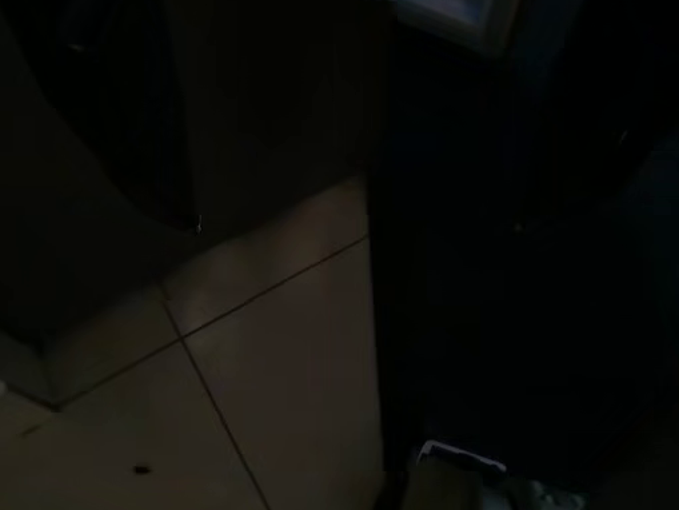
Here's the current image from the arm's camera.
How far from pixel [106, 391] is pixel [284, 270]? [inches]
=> 11.2 inches
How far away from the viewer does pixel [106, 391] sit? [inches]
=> 25.4 inches
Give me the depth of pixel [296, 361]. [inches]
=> 26.3 inches
